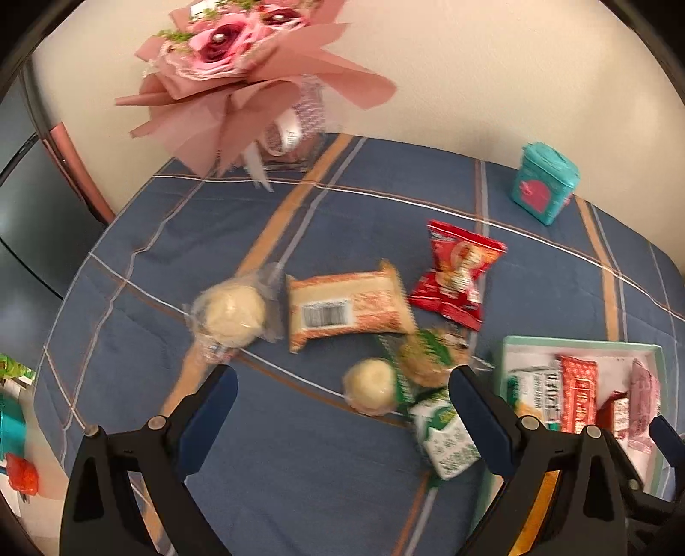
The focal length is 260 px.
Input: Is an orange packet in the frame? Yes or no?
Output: yes
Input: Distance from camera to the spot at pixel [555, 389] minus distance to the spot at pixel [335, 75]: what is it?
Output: -40 millimeters
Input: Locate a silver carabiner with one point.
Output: no silver carabiner visible
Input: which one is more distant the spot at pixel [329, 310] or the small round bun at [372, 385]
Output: the spot at pixel [329, 310]
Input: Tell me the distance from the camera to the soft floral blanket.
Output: soft floral blanket not found
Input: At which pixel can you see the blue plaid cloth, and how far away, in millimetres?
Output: [385, 192], 304 millimeters
